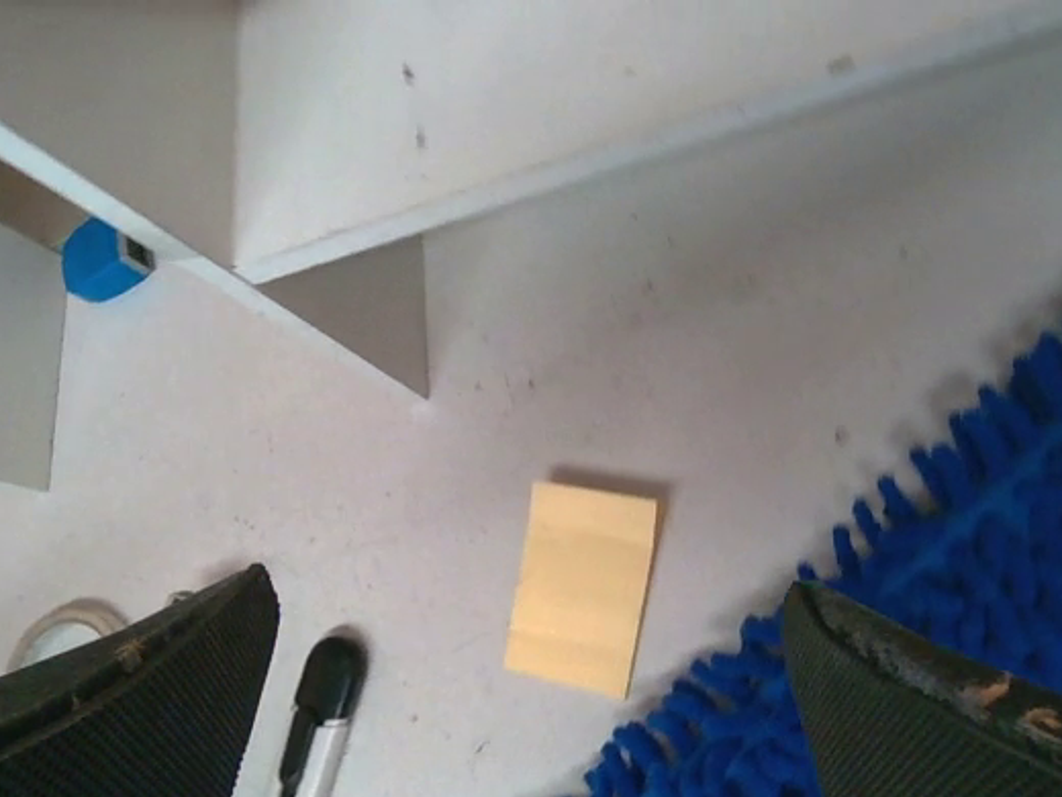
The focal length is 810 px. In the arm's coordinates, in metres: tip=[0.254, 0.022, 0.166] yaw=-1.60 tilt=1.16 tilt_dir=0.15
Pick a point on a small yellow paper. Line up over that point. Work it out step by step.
Small yellow paper: at (576, 612)
Where the gripper would land: (706, 650)
Error right in the image ~ -0.048 m
Error up in the image ~ 0.015 m
Image right, in the arm's axes = (cos(yaw), sin(yaw)) = (cos(-1.60), sin(-1.60)) = (-0.029, -1.000)
Image up, in the arm's axes = (-sin(yaw), cos(yaw)) = (1.000, -0.029)
Move = error right * image right + error up * image up = -0.048 * (-0.029, -1.000) + 0.015 * (1.000, -0.029) = (0.016, 0.048) m
Goal = tip + move = (0.254, 0.022) + (0.016, 0.048) = (0.270, 0.070) m
Length of the move = sqrt(0.016**2 + 0.048**2) = 0.051 m
Already lined up (within 0.02 m)? 0.051 >= 0.02, so no
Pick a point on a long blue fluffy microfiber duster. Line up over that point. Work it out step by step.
Long blue fluffy microfiber duster: at (1044, 556)
Where the gripper would land: (706, 650)
Error right in the image ~ 0.103 m
Error up in the image ~ 0.022 m
Image right, in the arm's axes = (cos(yaw), sin(yaw)) = (cos(-1.60), sin(-1.60)) = (-0.029, -1.000)
Image up, in the arm's axes = (-sin(yaw), cos(yaw)) = (1.000, -0.029)
Move = error right * image right + error up * image up = 0.103 * (-0.029, -1.000) + 0.022 * (1.000, -0.029) = (0.019, -0.104) m
Goal = tip + move = (0.254, 0.022) + (0.019, -0.104) = (0.273, -0.082) m
Length of the move = sqrt(0.019**2 + (-0.104)**2) = 0.106 m
Already lined up (within 0.02 m)? 0.106 >= 0.02, so no
